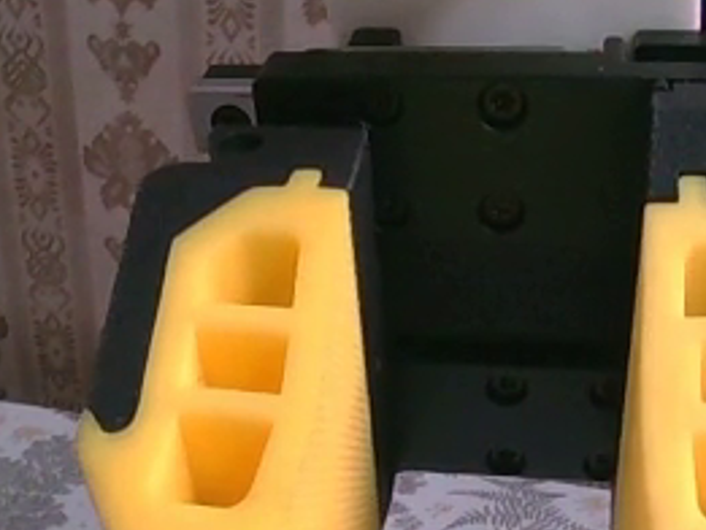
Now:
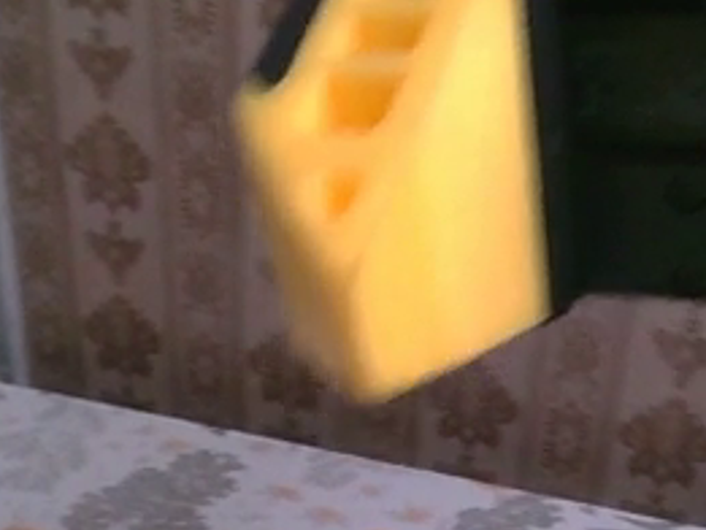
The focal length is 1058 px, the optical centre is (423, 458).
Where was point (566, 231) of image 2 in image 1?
moved
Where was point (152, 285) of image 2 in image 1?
out of view
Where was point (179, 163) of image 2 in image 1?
[11, 140]
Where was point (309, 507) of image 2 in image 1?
hidden
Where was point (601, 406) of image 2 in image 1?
hidden
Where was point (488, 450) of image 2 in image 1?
hidden
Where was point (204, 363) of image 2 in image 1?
[54, 346]
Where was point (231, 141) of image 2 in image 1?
[64, 116]
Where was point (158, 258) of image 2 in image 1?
out of view
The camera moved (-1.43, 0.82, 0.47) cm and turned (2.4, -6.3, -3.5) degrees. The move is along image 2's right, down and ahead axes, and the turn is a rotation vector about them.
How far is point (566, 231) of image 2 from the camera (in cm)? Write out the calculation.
In image 1: it moved, so can't triangulate
Depth: about 16.5 cm
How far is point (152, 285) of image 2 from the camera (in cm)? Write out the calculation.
In image 1: out of view, so can't triangulate
Depth: about 79.4 cm
